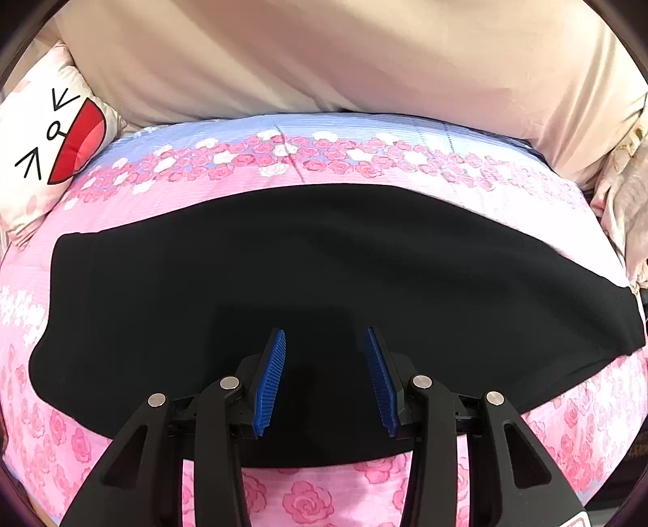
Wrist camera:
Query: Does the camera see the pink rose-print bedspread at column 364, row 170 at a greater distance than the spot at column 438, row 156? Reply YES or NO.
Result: NO.
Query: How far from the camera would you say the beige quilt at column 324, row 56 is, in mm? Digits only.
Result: 271
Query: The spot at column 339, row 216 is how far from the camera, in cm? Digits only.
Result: 21.7
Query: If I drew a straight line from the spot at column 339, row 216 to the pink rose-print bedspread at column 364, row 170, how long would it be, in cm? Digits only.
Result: 12.7
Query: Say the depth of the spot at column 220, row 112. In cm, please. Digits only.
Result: 38.4
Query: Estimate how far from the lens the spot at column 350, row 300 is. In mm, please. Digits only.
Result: 180
